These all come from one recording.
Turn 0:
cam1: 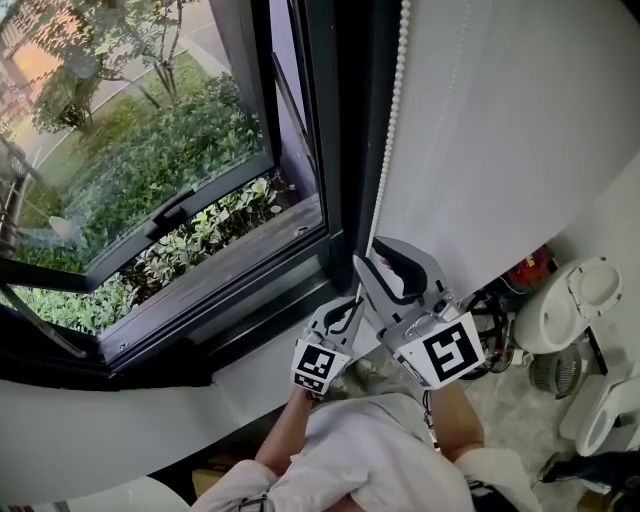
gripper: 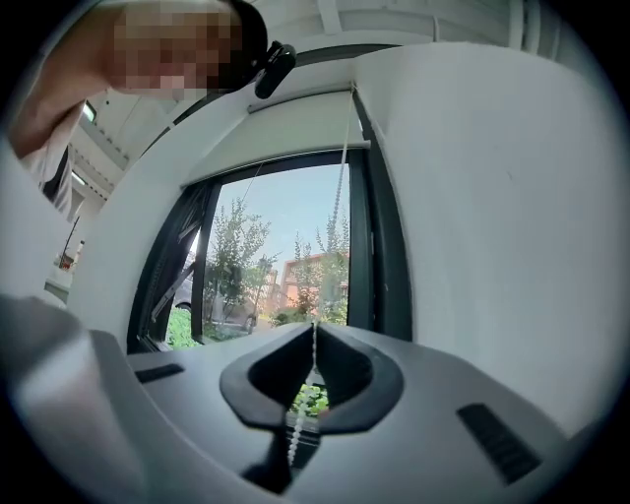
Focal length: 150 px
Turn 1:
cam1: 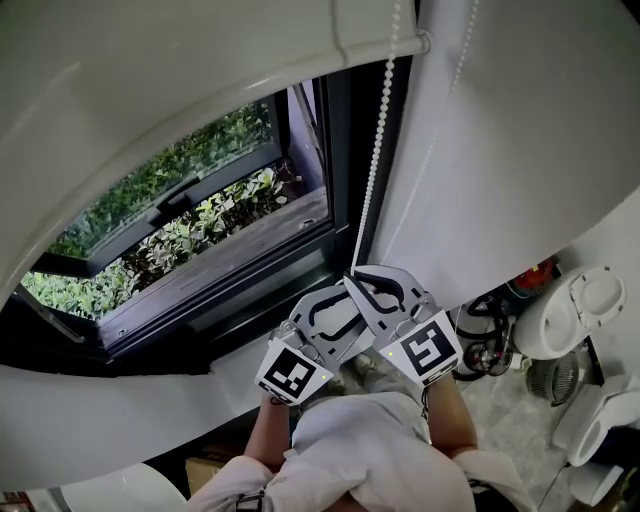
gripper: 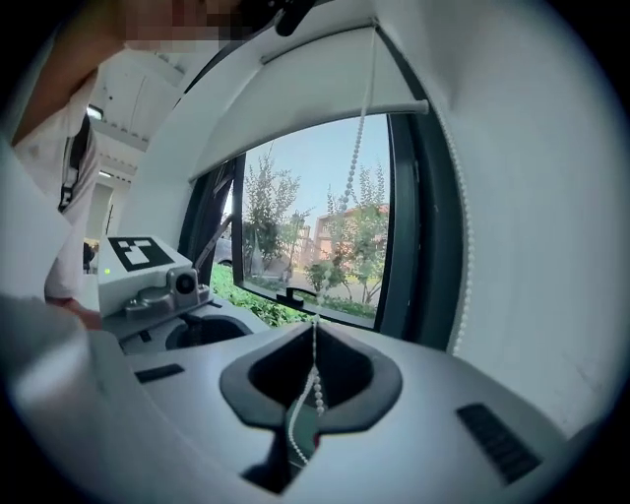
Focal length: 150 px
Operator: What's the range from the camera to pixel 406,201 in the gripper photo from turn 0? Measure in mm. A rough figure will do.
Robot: 201 mm
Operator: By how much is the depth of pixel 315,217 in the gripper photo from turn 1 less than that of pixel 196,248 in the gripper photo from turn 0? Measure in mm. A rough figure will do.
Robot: 96 mm
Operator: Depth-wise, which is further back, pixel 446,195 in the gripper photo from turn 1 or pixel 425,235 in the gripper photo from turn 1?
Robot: pixel 425,235 in the gripper photo from turn 1
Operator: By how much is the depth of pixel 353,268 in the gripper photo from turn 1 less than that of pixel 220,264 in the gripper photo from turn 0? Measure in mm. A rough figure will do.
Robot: 120 mm
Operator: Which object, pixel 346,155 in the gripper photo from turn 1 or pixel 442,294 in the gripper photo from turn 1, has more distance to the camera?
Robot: pixel 346,155 in the gripper photo from turn 1
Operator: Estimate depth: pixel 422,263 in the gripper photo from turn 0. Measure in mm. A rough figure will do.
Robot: 150 mm
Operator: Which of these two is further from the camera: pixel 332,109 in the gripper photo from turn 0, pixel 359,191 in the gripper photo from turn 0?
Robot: pixel 332,109 in the gripper photo from turn 0
